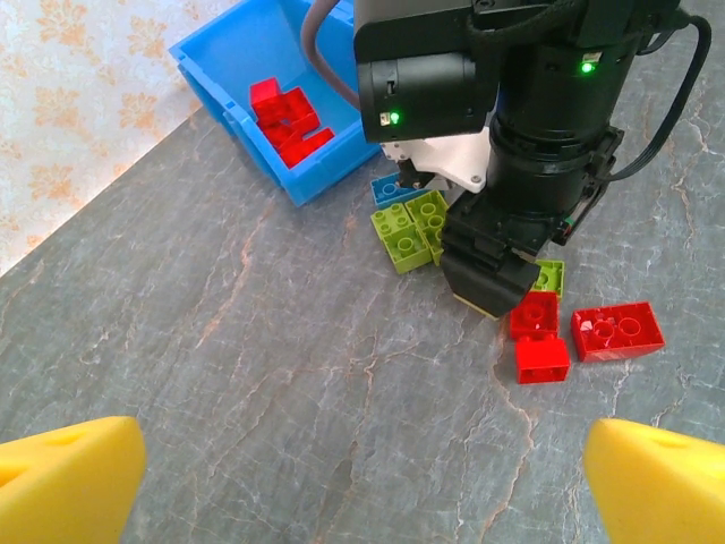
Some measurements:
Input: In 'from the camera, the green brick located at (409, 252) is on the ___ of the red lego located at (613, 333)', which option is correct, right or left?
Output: Left
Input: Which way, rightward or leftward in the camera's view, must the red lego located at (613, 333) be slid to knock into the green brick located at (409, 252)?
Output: Leftward
